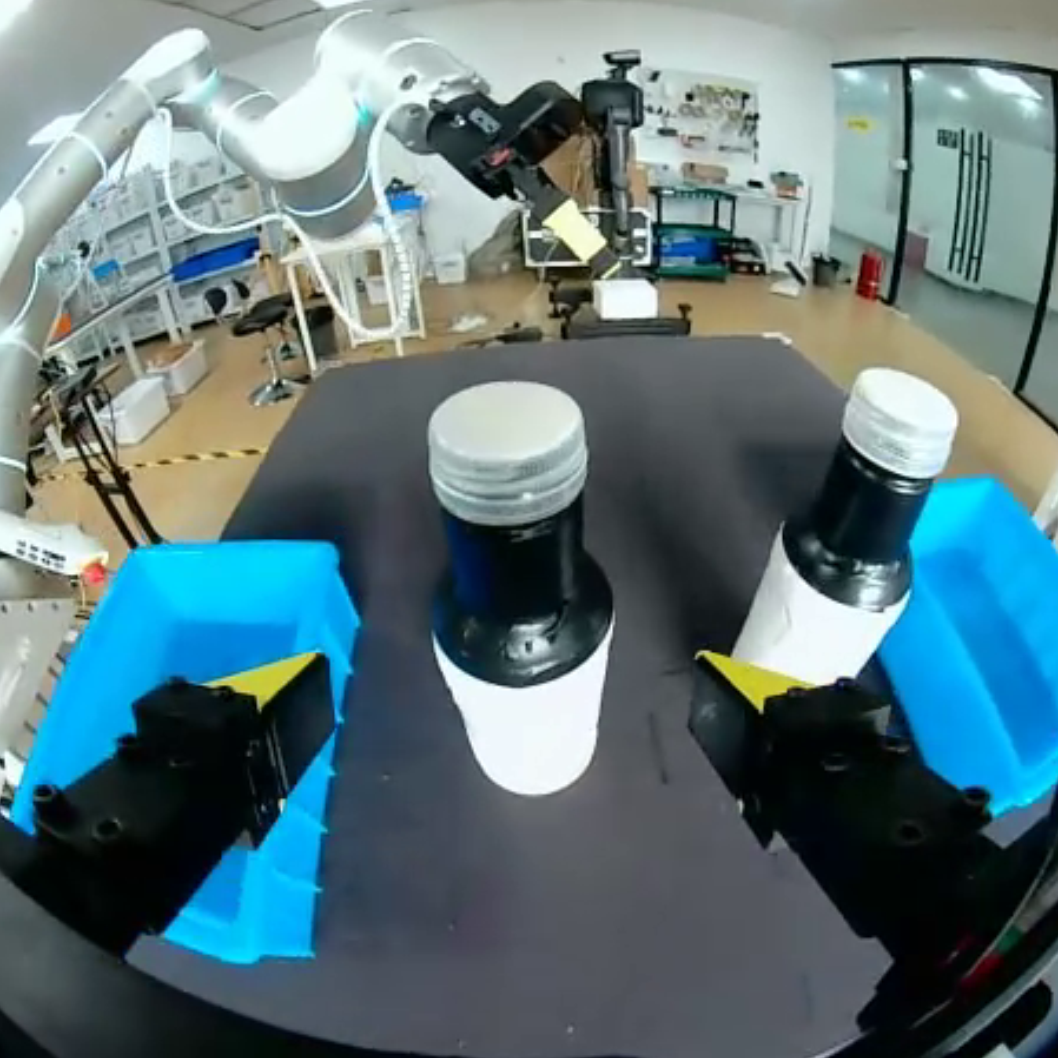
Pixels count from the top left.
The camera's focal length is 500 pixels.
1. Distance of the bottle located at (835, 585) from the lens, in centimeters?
Looks like 15.0 centimeters.
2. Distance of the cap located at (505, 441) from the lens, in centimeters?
11.3 centimeters or so.
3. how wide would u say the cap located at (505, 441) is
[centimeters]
Looks like 3.6 centimeters.
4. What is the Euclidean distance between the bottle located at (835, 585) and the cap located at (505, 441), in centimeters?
Roughly 12.7 centimeters.
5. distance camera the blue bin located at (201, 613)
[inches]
Around 11.6 inches.
